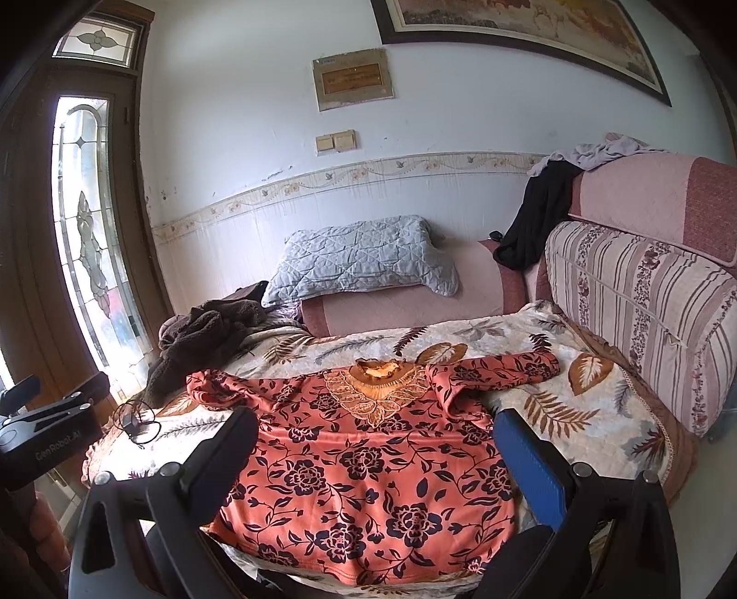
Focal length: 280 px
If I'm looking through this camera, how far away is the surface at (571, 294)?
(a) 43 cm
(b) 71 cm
(b)
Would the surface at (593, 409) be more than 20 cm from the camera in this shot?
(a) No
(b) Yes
(b)
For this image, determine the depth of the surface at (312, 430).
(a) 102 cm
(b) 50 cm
(b)
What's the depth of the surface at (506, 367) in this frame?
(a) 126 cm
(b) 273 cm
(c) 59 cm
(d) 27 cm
(c)
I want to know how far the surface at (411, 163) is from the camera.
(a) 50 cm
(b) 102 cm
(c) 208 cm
(b)
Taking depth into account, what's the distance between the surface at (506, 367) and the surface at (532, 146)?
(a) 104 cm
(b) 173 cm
(a)
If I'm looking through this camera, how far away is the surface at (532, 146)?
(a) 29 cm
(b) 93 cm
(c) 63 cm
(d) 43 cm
(b)
